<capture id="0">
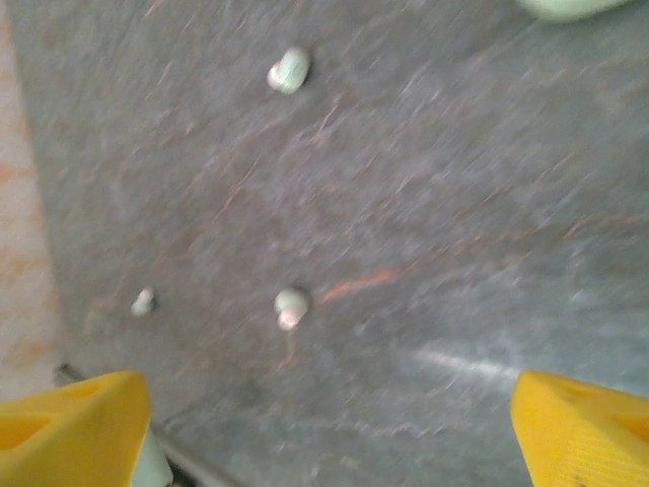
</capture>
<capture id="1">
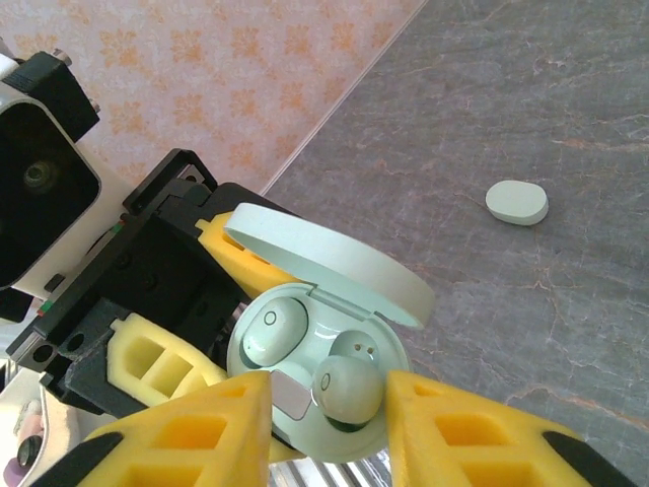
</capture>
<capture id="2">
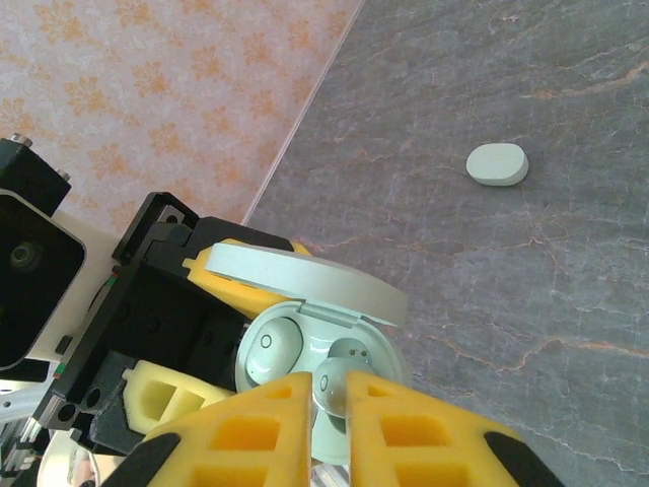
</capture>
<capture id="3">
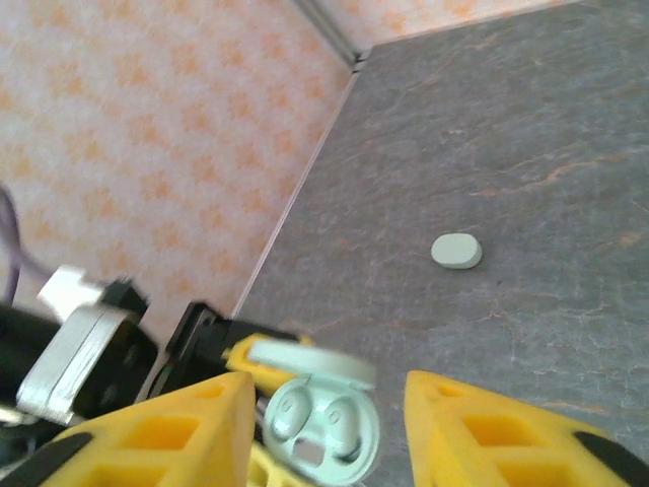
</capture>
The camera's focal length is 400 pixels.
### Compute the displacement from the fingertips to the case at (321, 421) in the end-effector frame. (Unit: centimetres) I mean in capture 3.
0.3 to the left, then 7.5 down, then 5.3 forward

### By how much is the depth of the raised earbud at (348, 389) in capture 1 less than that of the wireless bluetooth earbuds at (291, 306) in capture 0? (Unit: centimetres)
15.0

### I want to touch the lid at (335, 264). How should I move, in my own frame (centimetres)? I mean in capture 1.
0.1 to the right, then 3.1 up, then 0.5 forward

